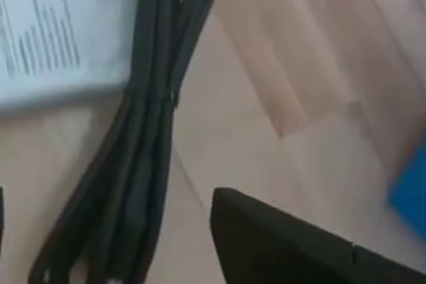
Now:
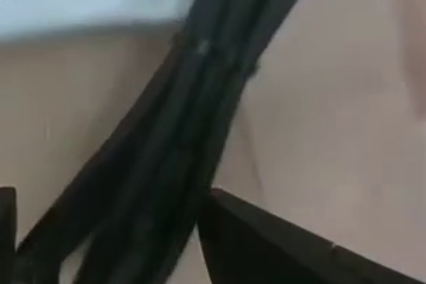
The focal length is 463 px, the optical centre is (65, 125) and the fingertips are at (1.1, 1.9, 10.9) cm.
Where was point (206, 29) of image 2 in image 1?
[145, 76]
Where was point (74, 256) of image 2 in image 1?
[79, 264]
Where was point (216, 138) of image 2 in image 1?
[165, 148]
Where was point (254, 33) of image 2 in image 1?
[173, 77]
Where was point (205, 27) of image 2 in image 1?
[144, 75]
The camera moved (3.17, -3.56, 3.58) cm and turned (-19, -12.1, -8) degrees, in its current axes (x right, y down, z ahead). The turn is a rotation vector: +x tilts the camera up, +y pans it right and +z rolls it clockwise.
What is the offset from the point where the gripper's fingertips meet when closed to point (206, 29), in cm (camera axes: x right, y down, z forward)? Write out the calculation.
Same point in image 1: (145, 76)
Lens distortion: small
With the camera's turn undone = (145, 76) rotated by (19, 12.1, 8) degrees = (284, -79)
Parallax in y = -79 - 29 = -108 px
Pixels from centre = -79 - 125 = -204 px
Depth = (focal length * move down - pixels from centre * move ahead) / parallax = (463 * (-3.56) - (-204) * 3.58) / (-108) = (-1648.28 - (-730.32)) / (-108) = -917.96 / (-108) = 8.5 cm
Right of the camera = (x - centre x) * depth / focal length = (206 - 65) * 8.5 / 463 = 2.6 cm
Down from the camera = (y - centre y) * depth / focal length = (29 - 125) * 8.5 / 463 = -1.8 cm
From the fingertips = (right, down, depth) - fingertips = (2.6, -1.8, 8.5) - (1.1, 1.9, 10.9) = (1.5, -3.7, -2.4) cm
Between the fingers? no
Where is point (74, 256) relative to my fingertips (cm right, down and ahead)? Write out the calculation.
Same point in image 1: (79, 264)
Lens distortion: small
With the camera's turn undone = (79, 264) rotated by (19, 12.1, 8) degrees = (168, 115)
Parallax in y = 115 - 256 = -141 px
Pixels from centre = 115 - 125 = -10 px
Depth = (focal length * move down - pixels from centre * move ahead) / parallax = (463 * (-3.56) - (-10) * 3.58) / (-141) = (-1648.28 - (-35.8)) / (-141) = -1612.48 / (-141) = 11.4 cm
Right of the camera = (x - centre x) * depth / focal length = (74 - 65) * 11.4 / 463 = 0.2 cm
Down from the camera = (y - centre y) * depth / focal length = (256 - 125) * 11.4 / 463 = 3.2 cm
From the fingertips = (right, down, depth) - fingertips = (0.2, 3.2, 11.4) - (1.1, 1.9, 10.9) = (-0.9, 1.3, 0.5) cm
Between the fingers? maybe
